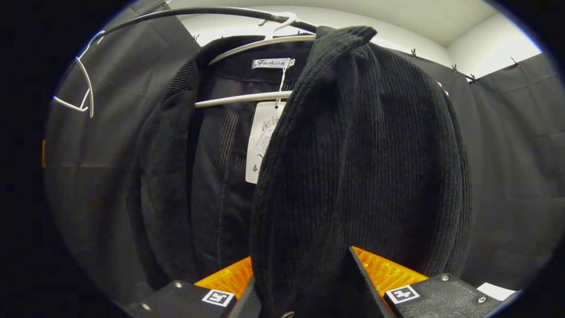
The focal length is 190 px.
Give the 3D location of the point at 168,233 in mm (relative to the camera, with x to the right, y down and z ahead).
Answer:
(-133, 92, 161)

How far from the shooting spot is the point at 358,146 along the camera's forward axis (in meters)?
0.13

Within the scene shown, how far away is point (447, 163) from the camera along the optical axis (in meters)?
0.09

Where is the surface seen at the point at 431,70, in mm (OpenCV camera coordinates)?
(931, -679, 744)

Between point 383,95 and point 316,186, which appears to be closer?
point 316,186

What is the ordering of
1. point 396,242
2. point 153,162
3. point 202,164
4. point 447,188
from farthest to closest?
point 202,164, point 153,162, point 396,242, point 447,188

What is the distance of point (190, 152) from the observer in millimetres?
211

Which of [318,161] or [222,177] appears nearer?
[318,161]

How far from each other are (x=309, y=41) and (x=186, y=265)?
0.35 meters

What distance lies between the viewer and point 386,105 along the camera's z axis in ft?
0.42

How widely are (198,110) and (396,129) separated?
0.743 ft

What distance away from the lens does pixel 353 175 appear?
12.9 cm

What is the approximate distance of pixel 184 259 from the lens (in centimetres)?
16.8

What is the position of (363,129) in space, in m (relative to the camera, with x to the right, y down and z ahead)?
(0.063, -0.027, 0.130)

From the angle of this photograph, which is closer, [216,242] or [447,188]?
[447,188]

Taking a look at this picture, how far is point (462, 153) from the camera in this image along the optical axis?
0.308 ft

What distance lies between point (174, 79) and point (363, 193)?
25.3 centimetres

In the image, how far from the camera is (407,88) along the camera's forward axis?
0.12 m

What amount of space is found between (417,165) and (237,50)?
0.27 m

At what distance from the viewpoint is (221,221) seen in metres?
0.19

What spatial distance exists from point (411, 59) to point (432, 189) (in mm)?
1251

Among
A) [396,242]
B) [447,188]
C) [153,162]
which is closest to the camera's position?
[447,188]

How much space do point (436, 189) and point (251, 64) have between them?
0.831ft
